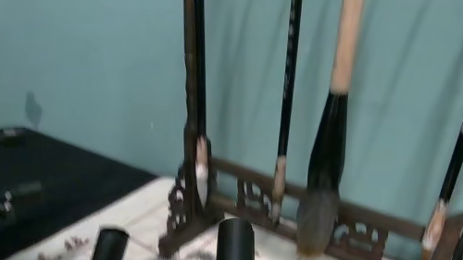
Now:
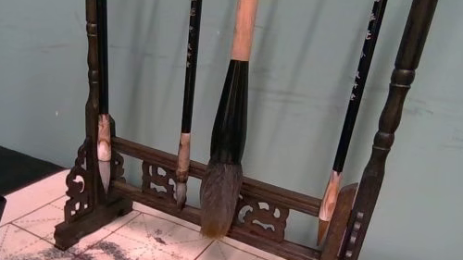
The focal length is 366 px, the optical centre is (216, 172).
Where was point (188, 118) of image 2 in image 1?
[284, 146]
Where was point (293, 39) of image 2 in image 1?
[389, 51]
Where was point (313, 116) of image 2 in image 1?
[411, 129]
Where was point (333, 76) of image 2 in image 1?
[435, 88]
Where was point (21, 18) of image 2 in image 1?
[119, 41]
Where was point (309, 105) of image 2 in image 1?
[407, 117]
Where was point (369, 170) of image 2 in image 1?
out of view
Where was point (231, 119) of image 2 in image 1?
[329, 147]
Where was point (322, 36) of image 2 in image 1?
[423, 47]
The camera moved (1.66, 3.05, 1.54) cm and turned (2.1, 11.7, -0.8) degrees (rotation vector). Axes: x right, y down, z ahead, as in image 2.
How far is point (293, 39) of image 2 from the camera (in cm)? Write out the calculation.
In image 1: (389, 51)
Lens distortion: small
Without the rotation = (389, 51) rotated by (-2.1, -11.7, 0.8) degrees = (305, 75)
Disparity in y = 75 - 39 = 36 px
Pixels from centre = 75 - 172 = -97 px
Depth = (focal length * move down - pixels from centre * move ahead) / disparity = (366 * 3.05 - (-97) * 1.54) / 36 = (1116.3 - (-149.38)) / 36 = 1265.68 / 36 = 35.2 cm
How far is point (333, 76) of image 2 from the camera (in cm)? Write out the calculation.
In image 1: (435, 88)
Lens distortion: small
Without the rotation = (435, 88) rotated by (-2.1, -11.7, 0.8) degrees = (343, 111)
Disparity in y = 111 - 76 = 35 px
Pixels from centre = 111 - 172 = -61 px
Depth = (focal length * move down - pixels from centre * move ahead) / disparity = (366 * 3.05 - (-61) * 1.54) / 35 = (1116.3 - (-93.94)) / 35 = 1210.24 / 35 = 34.6 cm
